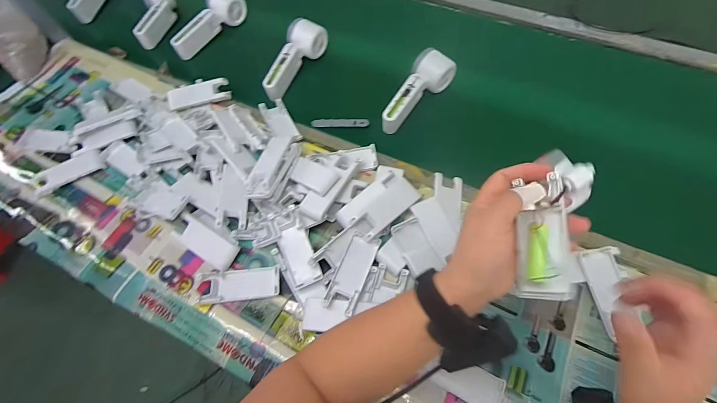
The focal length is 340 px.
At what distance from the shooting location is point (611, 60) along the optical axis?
617mm

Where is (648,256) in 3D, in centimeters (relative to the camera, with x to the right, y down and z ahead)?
(37.4, 7.1, 44.0)

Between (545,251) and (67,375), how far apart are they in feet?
5.299

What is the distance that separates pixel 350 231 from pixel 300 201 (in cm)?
8.3

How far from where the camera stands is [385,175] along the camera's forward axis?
48.1 cm

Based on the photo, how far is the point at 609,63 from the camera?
0.620 meters

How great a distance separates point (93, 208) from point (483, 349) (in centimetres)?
55.9

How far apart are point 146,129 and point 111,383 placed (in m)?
1.162

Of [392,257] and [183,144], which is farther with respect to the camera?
[183,144]

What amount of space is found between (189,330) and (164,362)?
3.878 feet

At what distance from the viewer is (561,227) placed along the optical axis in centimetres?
28.7

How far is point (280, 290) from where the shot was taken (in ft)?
1.426

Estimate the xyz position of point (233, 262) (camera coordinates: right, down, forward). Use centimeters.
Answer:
(-16.7, 8.2, 45.7)

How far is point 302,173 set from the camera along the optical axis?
19.00 inches

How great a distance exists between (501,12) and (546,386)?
2.172 feet

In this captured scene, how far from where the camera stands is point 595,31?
647mm

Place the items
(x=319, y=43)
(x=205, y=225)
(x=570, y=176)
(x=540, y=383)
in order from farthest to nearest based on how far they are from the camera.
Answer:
(x=319, y=43)
(x=205, y=225)
(x=540, y=383)
(x=570, y=176)

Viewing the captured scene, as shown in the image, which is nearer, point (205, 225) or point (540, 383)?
point (540, 383)

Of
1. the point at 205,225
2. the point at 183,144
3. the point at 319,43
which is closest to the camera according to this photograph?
the point at 205,225

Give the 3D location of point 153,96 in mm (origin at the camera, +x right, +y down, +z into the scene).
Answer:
(-366, -187, 608)

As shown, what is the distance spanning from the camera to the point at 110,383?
1.243 metres

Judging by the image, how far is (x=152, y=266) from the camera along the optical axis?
457mm

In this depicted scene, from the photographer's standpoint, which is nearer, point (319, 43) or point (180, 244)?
point (180, 244)
